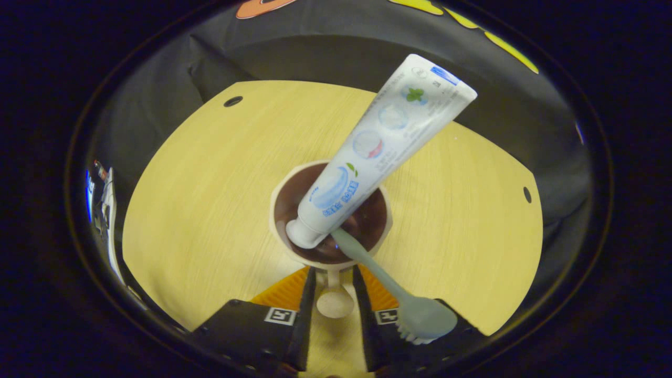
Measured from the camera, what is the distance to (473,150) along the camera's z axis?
0.28 meters

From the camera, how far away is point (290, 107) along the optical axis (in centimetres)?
29.6

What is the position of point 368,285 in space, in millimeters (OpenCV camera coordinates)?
(20, 68, 94)

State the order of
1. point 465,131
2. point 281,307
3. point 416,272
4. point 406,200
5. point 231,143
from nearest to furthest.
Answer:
point 281,307 < point 416,272 < point 406,200 < point 231,143 < point 465,131

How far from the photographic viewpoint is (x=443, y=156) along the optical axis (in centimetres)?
26.2

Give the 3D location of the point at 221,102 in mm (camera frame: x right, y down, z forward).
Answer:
(-329, -294, 323)

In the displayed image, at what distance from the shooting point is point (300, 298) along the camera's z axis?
7.9 centimetres

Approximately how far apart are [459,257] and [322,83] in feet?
1.65

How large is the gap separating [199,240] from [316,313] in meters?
0.20

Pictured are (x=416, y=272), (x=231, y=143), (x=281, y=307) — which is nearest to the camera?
(x=281, y=307)

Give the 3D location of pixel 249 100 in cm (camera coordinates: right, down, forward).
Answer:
(-22.1, -26.5, 31.7)

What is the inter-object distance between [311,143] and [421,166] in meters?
0.18

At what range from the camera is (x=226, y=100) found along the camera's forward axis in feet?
1.07

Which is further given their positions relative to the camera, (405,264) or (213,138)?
(213,138)

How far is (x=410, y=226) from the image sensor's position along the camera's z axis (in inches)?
8.08

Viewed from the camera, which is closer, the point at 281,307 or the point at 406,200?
the point at 281,307

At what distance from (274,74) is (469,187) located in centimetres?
55.6

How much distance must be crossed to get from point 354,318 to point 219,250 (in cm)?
20.1

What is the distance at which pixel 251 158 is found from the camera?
0.24 metres

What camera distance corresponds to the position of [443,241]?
0.20 metres

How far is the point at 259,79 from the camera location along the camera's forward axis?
344 mm

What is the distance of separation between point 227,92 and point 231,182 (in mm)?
406

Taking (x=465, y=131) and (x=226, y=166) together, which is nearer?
(x=226, y=166)
